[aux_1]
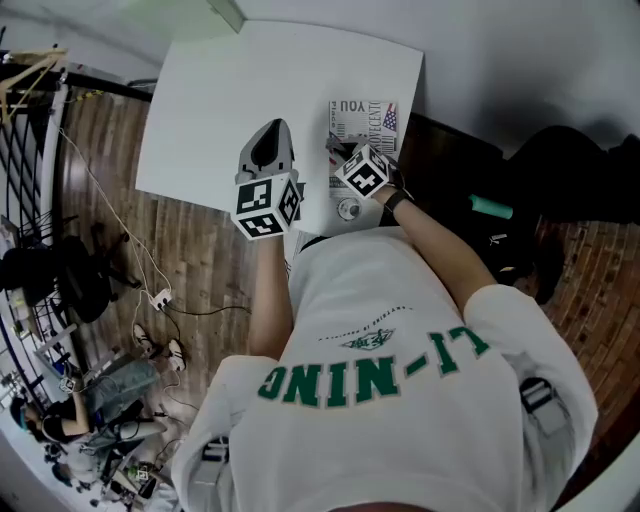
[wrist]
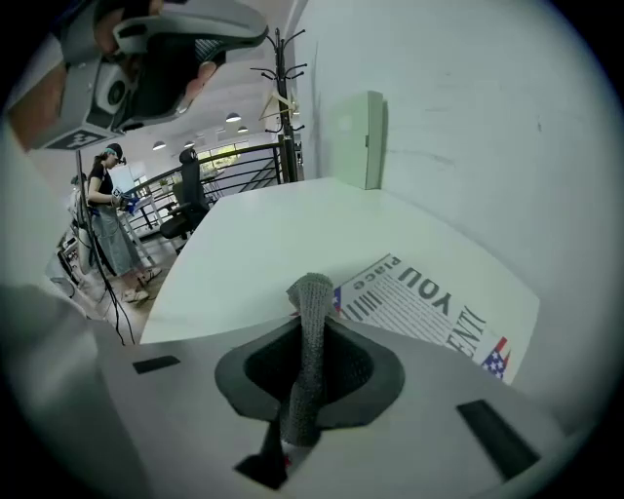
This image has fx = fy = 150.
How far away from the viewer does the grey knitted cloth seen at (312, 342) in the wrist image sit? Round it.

9 cm

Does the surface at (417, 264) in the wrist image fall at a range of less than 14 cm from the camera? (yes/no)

no

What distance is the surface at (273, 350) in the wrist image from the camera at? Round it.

7 cm

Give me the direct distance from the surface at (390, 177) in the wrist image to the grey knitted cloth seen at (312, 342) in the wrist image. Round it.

51 cm

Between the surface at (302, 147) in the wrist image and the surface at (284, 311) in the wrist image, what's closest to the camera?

the surface at (284, 311) in the wrist image

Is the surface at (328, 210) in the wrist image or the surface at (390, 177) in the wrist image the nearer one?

the surface at (328, 210) in the wrist image

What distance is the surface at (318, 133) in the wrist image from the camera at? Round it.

85 cm

